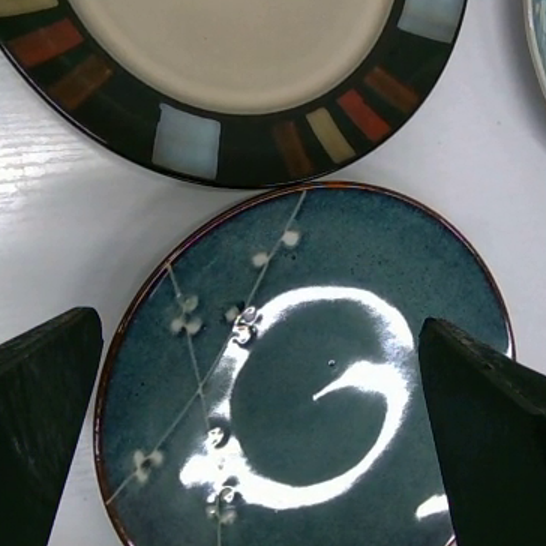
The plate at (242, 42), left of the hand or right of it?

left

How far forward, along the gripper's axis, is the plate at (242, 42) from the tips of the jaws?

15.5 centimeters

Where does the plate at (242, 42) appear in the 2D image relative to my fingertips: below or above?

above

